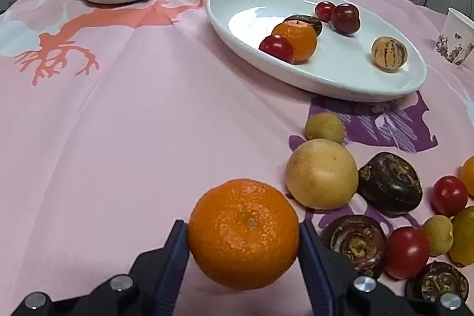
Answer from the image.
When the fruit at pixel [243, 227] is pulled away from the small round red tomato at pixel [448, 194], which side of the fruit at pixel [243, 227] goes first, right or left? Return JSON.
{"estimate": "left"}
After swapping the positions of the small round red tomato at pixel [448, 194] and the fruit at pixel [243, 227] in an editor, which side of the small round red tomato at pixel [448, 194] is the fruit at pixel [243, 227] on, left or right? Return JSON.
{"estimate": "right"}
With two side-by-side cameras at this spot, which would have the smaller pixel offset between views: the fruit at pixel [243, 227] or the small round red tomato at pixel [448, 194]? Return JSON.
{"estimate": "the small round red tomato"}
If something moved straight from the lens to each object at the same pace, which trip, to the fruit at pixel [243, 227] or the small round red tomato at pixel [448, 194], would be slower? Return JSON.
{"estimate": "the small round red tomato"}
